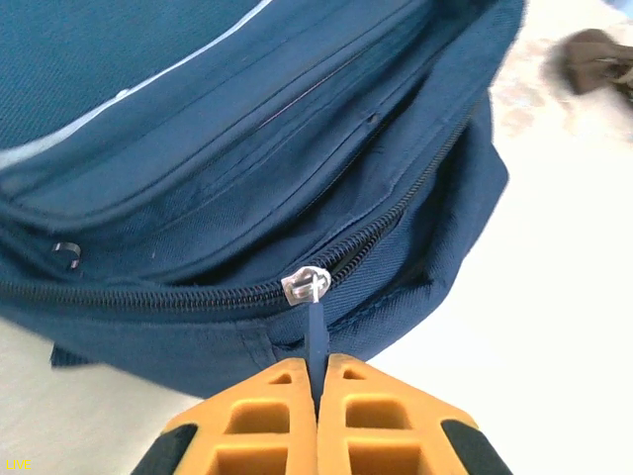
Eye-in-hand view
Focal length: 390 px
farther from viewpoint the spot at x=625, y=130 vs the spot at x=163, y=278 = the spot at x=625, y=130
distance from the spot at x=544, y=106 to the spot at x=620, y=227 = 10cm
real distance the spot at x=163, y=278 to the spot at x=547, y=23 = 38cm
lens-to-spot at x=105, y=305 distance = 11cm
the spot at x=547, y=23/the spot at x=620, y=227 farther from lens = the spot at x=547, y=23
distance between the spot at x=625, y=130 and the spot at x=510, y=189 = 13cm
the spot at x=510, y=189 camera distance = 26cm
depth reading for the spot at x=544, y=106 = 29cm
